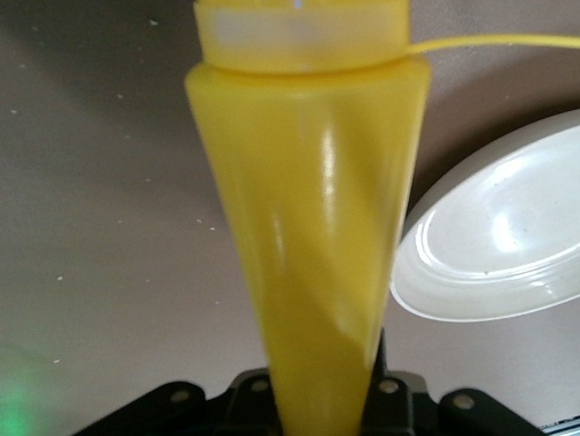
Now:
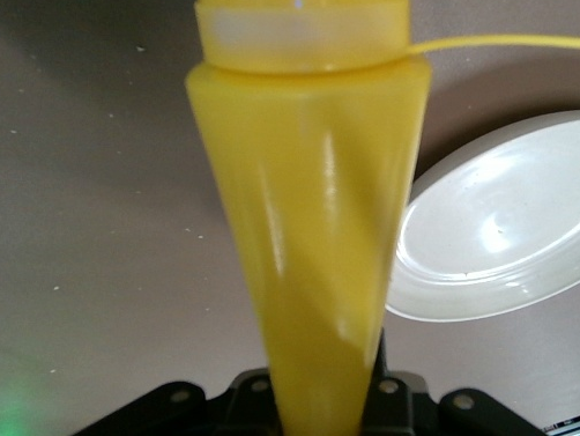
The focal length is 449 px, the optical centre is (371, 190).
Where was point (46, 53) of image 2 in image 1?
[50, 25]
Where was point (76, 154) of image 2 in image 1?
[82, 137]
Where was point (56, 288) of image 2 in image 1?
[58, 280]
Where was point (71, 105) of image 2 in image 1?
[76, 84]
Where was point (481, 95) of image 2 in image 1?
[520, 84]
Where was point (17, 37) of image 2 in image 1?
[17, 5]
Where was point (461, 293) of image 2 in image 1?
[481, 292]
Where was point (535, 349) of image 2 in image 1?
[548, 349]
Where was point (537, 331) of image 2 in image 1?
[552, 331]
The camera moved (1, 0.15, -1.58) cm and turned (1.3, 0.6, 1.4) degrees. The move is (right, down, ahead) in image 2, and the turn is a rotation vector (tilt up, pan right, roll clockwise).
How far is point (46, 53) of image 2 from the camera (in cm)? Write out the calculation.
Same point in image 1: (50, 25)
Lens distortion: small
With the camera's turn undone = (50, 25) rotated by (-1.3, -0.6, -1.4) degrees = (42, 43)
Shift in y = 43 − 53 = -10 px
Pixels from centre = 43 − 190 = -147 px
Depth = (focal length × move down − pixels from centre × move ahead) ÷ shift = (449 × 0.15 − (-147) × (-1.58)) ÷ (-10) = (67.35 − 232.26) ÷ (-10) = -164.91 ÷ (-10) = 16.5 cm
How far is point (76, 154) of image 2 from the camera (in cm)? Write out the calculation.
Same point in image 1: (82, 137)
Lens distortion: small
With the camera's turn undone = (82, 137) rotated by (-1.3, -0.6, -1.4) degrees = (75, 154)
Shift in x = 75 − 76 = -1 px, too small to triangulate
Depth by eye ≈ 19.0 cm
